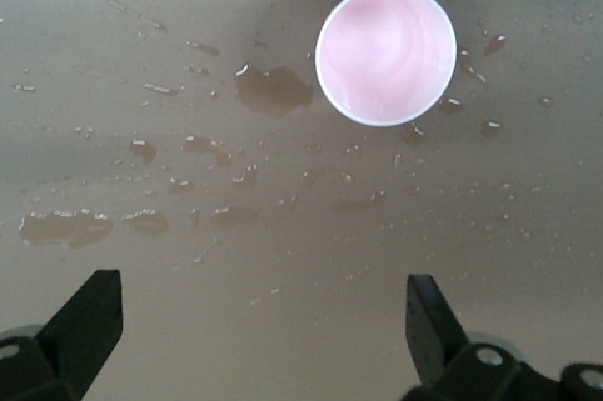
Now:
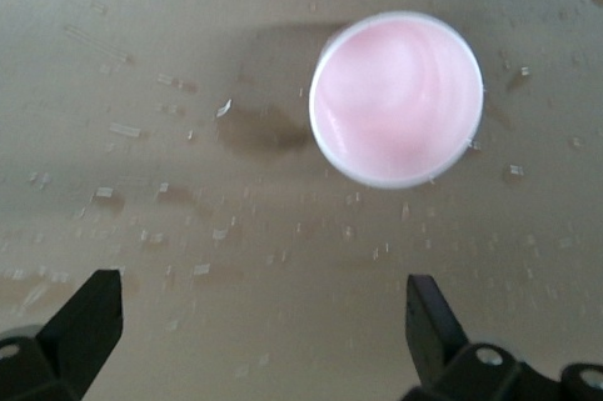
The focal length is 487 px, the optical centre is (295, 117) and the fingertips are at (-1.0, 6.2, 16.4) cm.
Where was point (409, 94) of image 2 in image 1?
[399, 54]
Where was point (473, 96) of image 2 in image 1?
[449, 54]
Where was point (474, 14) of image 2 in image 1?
out of view
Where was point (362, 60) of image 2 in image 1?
[359, 26]
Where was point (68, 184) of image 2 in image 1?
[108, 134]
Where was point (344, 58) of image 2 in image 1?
[344, 24]
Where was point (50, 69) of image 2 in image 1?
[95, 35]
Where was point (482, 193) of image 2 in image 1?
[464, 143]
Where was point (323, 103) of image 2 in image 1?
[327, 63]
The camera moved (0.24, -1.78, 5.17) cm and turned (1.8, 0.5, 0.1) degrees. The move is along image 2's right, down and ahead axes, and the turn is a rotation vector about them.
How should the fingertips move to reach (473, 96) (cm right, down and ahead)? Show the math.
Same point in image 1: (449, 54)
Lens distortion: small
Without the rotation = (449, 54) rotated by (-1.8, -0.5, -0.1) degrees = (444, 69)
Parallax in x = 444 - 473 = -29 px
Pixels from centre = 444 - 295 = 149 px
Depth = (focal length × move right - pixels from centre × move ahead) / parallax = (487 × 0.24 - 149 × 5.17) / (-29) = (116.88 - 770.33) / (-29) = -653.45 / (-29) = 22.5 cm
Right of the camera = (x - centre x) × depth / focal length = (473 - 295) × 22.5 / 487 = 8.2 cm
Down from the camera = (y - centre y) × depth / focal length = (96 - 117) × 22.5 / 487 = -1.0 cm
From the fingertips = (right, down, depth) - fingertips = (8.2, -1.0, 22.5) - (-1.0, 6.2, 16.4) = (9.2, -7.2, 6.1) cm
Between the fingers? no
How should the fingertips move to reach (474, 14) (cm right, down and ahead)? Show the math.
Same point in image 1: out of view, so can't triangulate
Depth by eye ≈ 28.5 cm
Right of the camera = (x - centre x) × depth / focal length = (474 - 295) × 28.5 / 487 = 10.5 cm
Down from the camera = (y - centre y) × depth / focal length = (14 - 117) × 28.5 / 487 = -6.0 cm
From the fingertips = (right, down, depth) - fingertips = (10.5, -6.0, 28.5) - (-1.0, 6.2, 16.4) = (11.5, -12.2, 12.1) cm
Between the fingers? no
